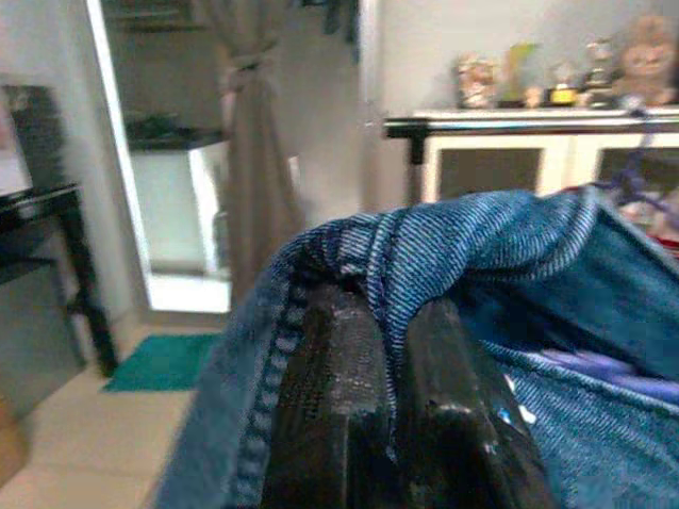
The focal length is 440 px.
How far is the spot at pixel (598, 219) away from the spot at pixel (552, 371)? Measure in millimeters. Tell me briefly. I'd say 39 mm.
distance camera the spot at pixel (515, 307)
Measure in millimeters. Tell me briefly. Depth: 111 mm.
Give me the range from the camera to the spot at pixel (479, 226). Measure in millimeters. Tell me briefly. Maybe 88 mm.
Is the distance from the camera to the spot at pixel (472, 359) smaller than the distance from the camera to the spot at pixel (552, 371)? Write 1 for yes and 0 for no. 1
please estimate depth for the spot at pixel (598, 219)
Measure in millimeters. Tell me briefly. The camera is 106 mm from the spot at pixel (598, 219).
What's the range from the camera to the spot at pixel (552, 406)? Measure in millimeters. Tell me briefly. Roughly 99 mm from the viewpoint.
